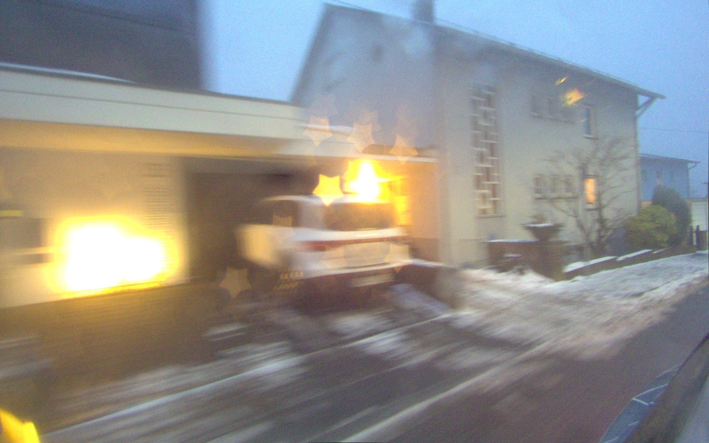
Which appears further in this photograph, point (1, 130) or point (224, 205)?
point (224, 205)

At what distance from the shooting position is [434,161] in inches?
409

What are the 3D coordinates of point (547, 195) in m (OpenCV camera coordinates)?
(5.82, -0.62, 10.80)

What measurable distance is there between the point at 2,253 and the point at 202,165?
3.72 m

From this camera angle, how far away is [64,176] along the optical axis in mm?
5963

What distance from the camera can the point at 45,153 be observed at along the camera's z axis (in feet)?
19.1

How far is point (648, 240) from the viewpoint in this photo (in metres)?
13.7

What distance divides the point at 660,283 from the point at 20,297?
39.1 ft

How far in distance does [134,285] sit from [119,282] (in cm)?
25

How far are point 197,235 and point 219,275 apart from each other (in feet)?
6.55

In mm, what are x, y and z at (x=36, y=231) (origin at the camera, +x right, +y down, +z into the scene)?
(-4954, 216, 5795)

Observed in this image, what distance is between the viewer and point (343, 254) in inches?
199

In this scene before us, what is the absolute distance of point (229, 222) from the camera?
9511mm

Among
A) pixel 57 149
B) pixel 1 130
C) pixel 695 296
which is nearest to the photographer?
pixel 1 130

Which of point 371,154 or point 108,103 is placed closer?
point 108,103

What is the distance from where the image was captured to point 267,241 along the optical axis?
21.5 ft

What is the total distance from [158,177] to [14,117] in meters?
2.55

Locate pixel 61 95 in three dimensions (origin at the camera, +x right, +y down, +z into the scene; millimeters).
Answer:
(-3428, -1396, 4358)

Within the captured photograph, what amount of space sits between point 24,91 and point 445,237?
9.04 metres

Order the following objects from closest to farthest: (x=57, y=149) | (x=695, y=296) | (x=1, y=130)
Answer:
(x=1, y=130) < (x=57, y=149) < (x=695, y=296)

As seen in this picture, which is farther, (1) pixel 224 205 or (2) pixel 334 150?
(1) pixel 224 205

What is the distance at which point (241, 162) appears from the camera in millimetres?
8159

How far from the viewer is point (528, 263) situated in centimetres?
861
